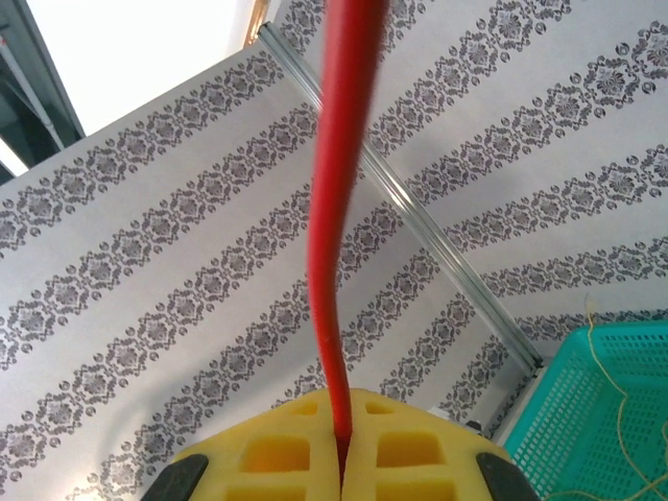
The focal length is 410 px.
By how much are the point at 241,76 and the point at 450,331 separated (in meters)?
0.693

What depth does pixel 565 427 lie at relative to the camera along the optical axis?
682 millimetres

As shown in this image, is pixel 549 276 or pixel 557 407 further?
pixel 549 276

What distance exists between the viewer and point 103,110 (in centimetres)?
125.3

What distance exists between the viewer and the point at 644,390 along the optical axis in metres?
0.675

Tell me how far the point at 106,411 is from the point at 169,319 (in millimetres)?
166

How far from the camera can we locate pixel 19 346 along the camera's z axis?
60.7cm

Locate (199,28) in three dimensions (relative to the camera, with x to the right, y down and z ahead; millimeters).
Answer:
(-313, -527, 948)

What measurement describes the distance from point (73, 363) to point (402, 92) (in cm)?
70.7

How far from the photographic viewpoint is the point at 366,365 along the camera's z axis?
2.703 feet

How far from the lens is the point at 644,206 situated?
0.571 meters

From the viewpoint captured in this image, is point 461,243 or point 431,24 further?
point 461,243

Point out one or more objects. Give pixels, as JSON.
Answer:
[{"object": "thin red wire", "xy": [326, 209]}]

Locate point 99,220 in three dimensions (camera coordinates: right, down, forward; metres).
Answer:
(-0.388, -0.057, 0.675)

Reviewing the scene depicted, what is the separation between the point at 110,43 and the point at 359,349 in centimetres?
93.0

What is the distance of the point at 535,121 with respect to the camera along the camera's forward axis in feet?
1.970

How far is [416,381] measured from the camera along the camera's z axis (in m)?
0.860

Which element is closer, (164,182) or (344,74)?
(344,74)
